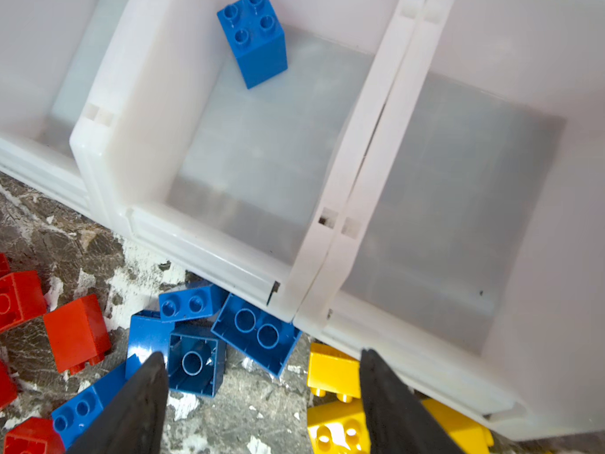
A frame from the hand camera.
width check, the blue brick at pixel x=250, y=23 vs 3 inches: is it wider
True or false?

false

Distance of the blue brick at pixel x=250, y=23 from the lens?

approximately 7 inches

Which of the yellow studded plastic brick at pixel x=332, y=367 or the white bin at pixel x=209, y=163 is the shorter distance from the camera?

the yellow studded plastic brick

